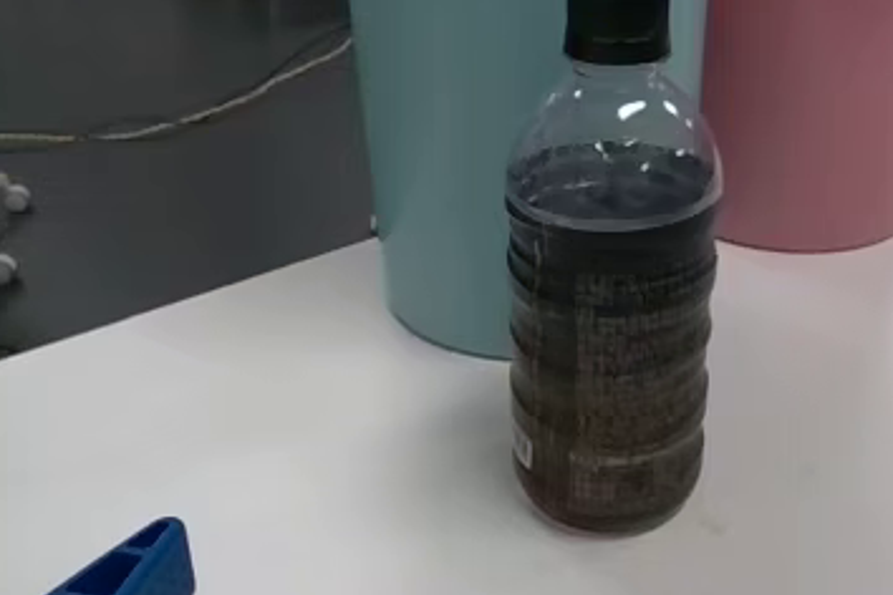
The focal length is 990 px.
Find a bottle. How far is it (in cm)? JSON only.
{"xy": [611, 255], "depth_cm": 29.0}
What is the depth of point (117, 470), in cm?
37.4
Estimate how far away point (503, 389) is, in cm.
42.2
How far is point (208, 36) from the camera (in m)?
4.02
